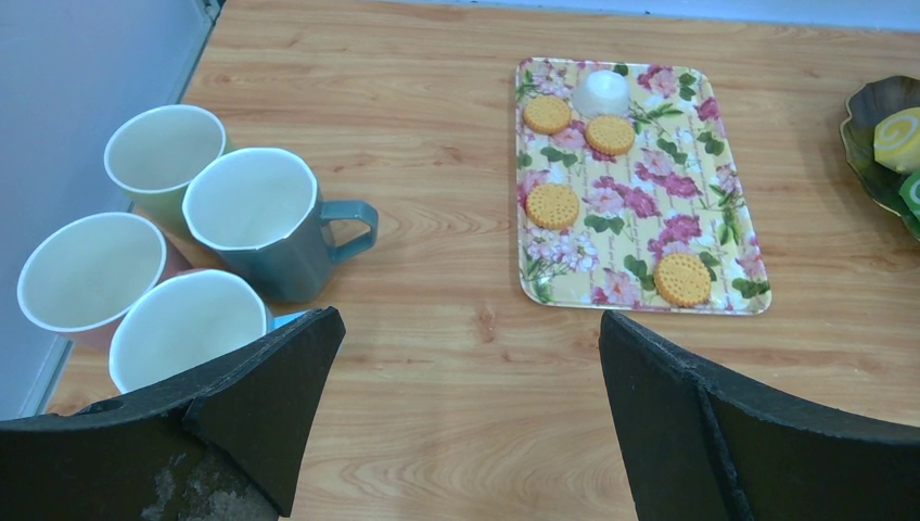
**Question:** Is the arm more likely to bump nearby things while moving the floral tray at pixel <660, 192> than while moving the white cake?
(A) yes (B) no
**Answer:** A

**Question:** After turning this image 90 degrees to the right, is the white cake in the bottom or top half?
(A) bottom (B) top
**Answer:** A

**Question:** Which would need the larger protective sleeve, the floral tray at pixel <660, 192> or the white cake?
(A) the white cake (B) the floral tray
**Answer:** B

**Question:** Would the floral tray at pixel <660, 192> be cut away before the middle if you cropped the photo bit by bit from its left side?
(A) yes (B) no
**Answer:** B

